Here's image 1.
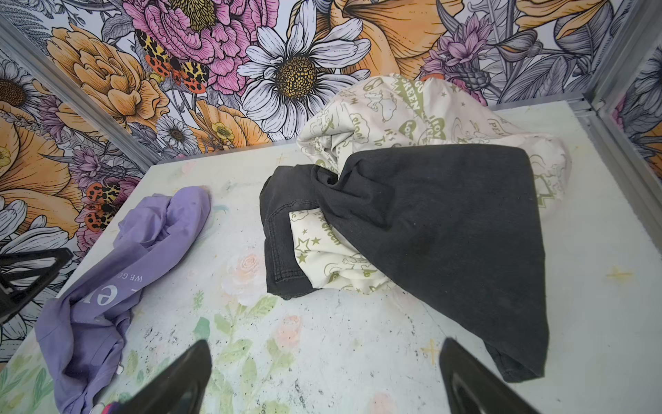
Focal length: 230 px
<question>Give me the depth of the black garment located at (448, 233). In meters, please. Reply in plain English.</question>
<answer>The distance from the camera to the black garment located at (448, 233) comes out to 0.277 metres.</answer>
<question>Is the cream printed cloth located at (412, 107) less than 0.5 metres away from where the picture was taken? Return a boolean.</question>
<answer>true</answer>
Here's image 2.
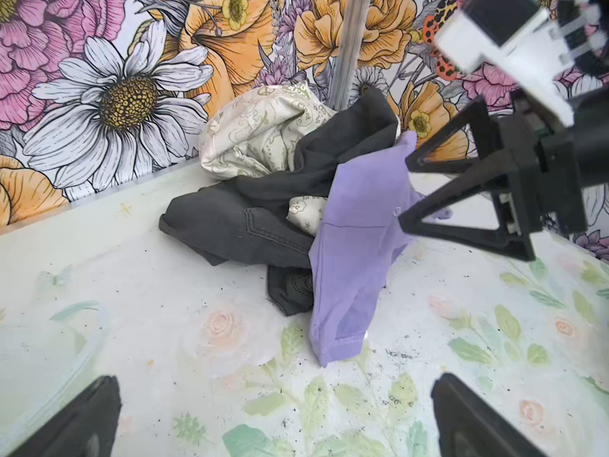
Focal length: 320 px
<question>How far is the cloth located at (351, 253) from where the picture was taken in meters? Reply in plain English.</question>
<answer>From where the picture was taken, the cloth located at (351, 253) is about 0.396 metres away.</answer>
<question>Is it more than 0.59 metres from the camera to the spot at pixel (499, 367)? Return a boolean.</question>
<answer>false</answer>
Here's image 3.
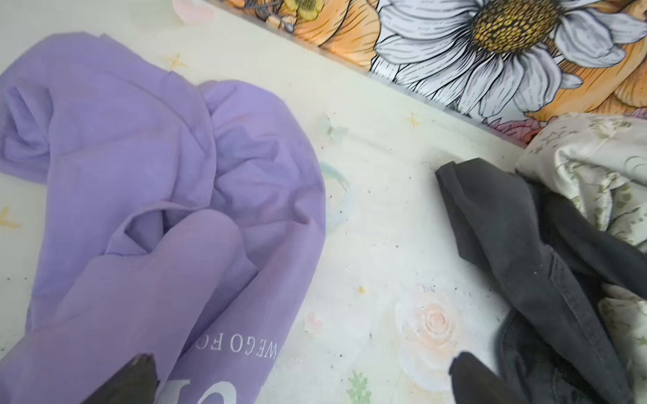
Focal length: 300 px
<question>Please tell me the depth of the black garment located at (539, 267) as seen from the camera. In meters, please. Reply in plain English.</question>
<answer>The image puts the black garment located at (539, 267) at a depth of 0.307 metres.</answer>
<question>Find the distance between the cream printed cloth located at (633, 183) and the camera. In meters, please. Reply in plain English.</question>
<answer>The cream printed cloth located at (633, 183) appears at a camera distance of 0.357 metres.</answer>
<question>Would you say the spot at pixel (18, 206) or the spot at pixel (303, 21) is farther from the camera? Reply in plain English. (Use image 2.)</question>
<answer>Ranking the spot at pixel (18, 206) and the spot at pixel (303, 21) by depth, the farther comes out as the spot at pixel (303, 21).</answer>
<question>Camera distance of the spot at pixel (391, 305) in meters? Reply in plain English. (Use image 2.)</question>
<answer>Measured from the camera, the spot at pixel (391, 305) is 0.472 metres away.</answer>
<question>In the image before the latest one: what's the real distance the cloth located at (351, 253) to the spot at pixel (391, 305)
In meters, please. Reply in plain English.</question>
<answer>Going straight from the cloth located at (351, 253) to the spot at pixel (391, 305) covers 0.123 metres.</answer>
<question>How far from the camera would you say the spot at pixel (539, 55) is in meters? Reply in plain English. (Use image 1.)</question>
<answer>The scene depth at the spot at pixel (539, 55) is 0.413 metres.</answer>
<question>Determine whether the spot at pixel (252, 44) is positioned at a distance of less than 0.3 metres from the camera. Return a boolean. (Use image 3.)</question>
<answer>false</answer>
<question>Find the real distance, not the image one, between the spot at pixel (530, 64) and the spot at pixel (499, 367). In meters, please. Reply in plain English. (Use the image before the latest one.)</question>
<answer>A string stretched from the spot at pixel (530, 64) to the spot at pixel (499, 367) would measure 0.354 metres.</answer>
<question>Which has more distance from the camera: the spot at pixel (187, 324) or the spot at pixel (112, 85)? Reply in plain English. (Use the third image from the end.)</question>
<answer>From the camera's viewpoint, the farther of the spot at pixel (112, 85) and the spot at pixel (187, 324) is the spot at pixel (112, 85).</answer>
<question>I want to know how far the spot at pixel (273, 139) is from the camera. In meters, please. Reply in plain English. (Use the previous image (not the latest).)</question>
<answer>The distance between the lens and the spot at pixel (273, 139) is 0.502 metres.</answer>
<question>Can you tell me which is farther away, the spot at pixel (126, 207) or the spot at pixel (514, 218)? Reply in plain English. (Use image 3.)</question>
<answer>Of the spot at pixel (126, 207) and the spot at pixel (514, 218), the camera is farther from the spot at pixel (514, 218).</answer>
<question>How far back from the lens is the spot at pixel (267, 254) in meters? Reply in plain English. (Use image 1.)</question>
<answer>The spot at pixel (267, 254) has a depth from the camera of 0.342 metres.</answer>
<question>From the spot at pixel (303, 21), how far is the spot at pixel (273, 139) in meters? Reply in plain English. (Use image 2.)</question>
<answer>Going straight from the spot at pixel (303, 21) to the spot at pixel (273, 139) covers 0.365 metres.</answer>
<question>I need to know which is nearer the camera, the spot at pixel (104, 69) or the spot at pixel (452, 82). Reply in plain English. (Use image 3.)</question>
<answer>In the depth comparison of the spot at pixel (104, 69) and the spot at pixel (452, 82), the closer one is the spot at pixel (104, 69).</answer>
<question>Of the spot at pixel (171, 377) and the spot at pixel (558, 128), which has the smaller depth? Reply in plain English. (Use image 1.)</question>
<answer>Of the spot at pixel (171, 377) and the spot at pixel (558, 128), the camera is closer to the spot at pixel (171, 377).</answer>
